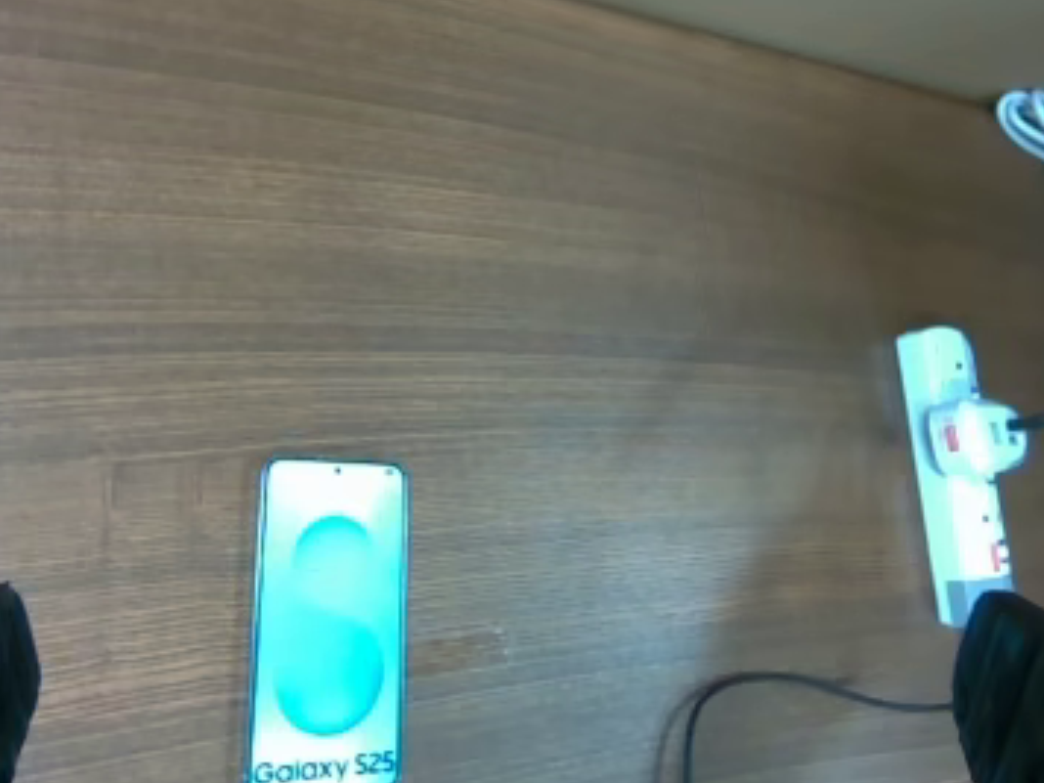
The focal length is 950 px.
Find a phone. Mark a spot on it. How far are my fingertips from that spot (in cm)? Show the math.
Where the fingertips would meet: at (499, 637), depth ≈ 9.5 cm
Phone: at (335, 502), depth ≈ 44.4 cm
Forward = object depth - fingertip depth = 44.4 - 9.5 = 34.9 cm
Right of the fingertips ≈ -8.0 cm
Down from the fingertips ≈ 6.0 cm
Distance = √(forward² + right² + down²) = √(34.9² + (-8.0)² + 6.0²) = 36.3 cm
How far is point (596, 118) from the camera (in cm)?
59.7
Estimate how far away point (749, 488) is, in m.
0.584
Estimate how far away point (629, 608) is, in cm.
51.9
